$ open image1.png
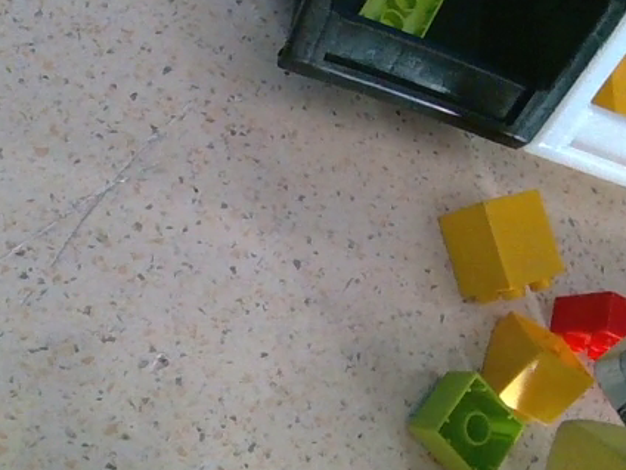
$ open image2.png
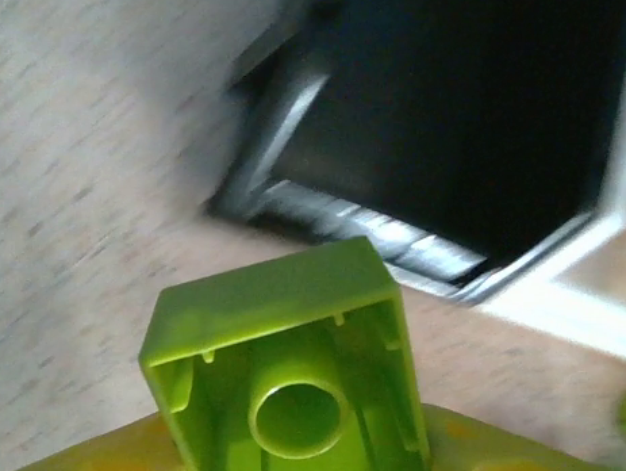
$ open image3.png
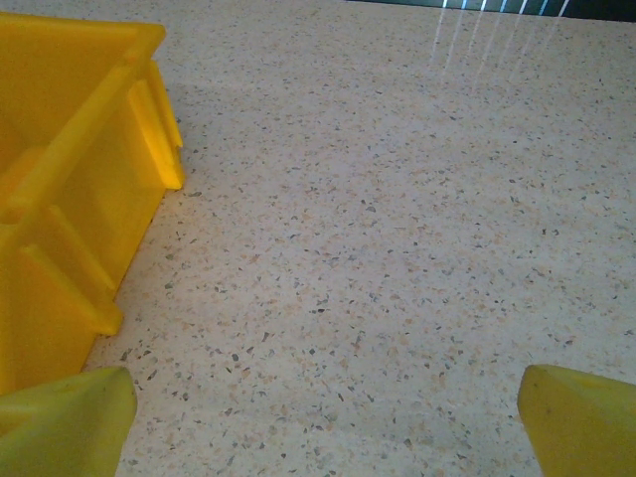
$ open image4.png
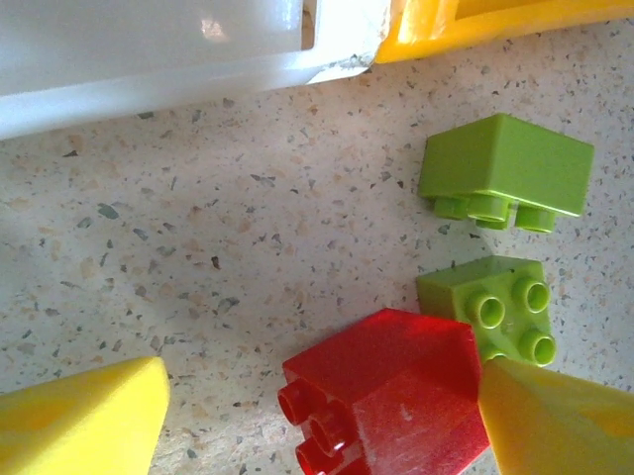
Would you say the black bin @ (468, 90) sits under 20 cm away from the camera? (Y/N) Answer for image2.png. N.
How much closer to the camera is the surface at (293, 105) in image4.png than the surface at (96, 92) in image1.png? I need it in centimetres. 11.1 cm.
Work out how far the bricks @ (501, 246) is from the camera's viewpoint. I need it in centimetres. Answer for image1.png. About 24.6 cm.
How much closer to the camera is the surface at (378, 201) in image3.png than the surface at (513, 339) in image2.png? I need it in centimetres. 4.4 cm.
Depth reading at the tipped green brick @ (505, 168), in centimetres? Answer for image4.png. About 9.2 cm.
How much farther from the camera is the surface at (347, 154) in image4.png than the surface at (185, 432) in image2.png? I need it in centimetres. 4.3 cm.
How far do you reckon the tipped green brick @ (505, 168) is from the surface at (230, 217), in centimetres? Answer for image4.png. About 7.1 cm.
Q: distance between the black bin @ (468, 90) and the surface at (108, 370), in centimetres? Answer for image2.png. About 19.6 cm.
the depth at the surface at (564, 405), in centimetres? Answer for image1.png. About 25.5 cm.
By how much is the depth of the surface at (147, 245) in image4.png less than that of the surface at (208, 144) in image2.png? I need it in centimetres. 10.1 cm.
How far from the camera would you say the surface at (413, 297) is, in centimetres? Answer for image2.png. About 24.1 cm.
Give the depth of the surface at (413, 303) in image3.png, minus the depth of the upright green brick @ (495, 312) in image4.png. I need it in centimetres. 7.9 cm.
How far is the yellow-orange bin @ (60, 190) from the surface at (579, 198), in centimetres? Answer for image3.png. About 25.8 cm.
